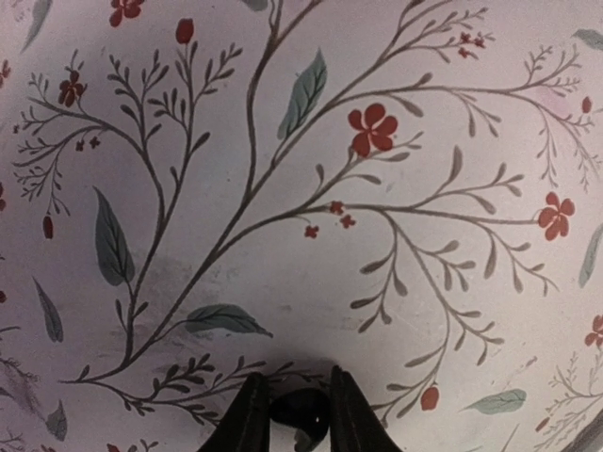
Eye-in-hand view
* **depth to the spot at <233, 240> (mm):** 91
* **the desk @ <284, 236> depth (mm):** 90
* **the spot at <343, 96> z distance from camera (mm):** 87
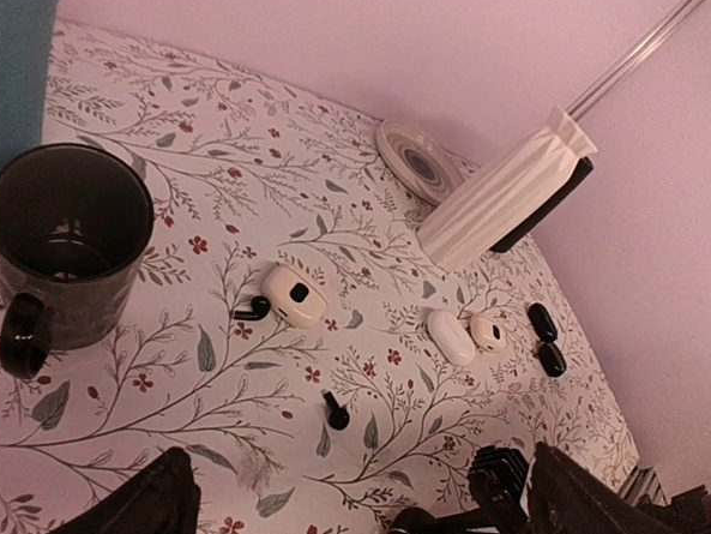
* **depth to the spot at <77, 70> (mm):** 326
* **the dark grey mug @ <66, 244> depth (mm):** 224
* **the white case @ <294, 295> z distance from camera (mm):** 308
